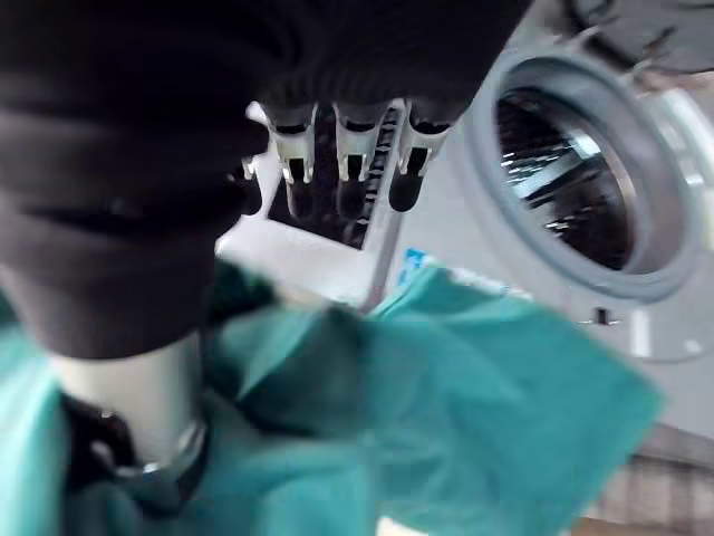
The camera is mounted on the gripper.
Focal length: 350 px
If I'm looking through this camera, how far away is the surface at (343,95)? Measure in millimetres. 79 millimetres.
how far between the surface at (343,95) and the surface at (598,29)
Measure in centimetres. 71.3 centimetres.
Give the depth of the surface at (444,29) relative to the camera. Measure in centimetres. 6.7 centimetres.
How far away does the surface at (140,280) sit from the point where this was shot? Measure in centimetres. 7.4 centimetres.
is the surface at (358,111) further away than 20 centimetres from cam No.
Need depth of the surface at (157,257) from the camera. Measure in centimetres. 7.2 centimetres.
